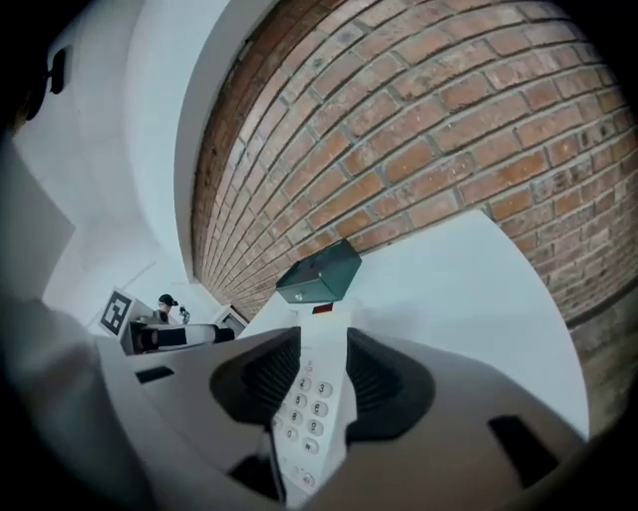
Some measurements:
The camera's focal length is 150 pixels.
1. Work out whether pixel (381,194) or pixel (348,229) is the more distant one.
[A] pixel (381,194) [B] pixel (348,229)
B
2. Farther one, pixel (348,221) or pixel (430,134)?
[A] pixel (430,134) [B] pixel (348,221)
B
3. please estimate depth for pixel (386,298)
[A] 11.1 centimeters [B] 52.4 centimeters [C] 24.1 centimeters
C
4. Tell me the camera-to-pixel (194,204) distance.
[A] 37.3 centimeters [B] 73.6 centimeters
B
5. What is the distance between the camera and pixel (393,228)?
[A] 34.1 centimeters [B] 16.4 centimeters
A
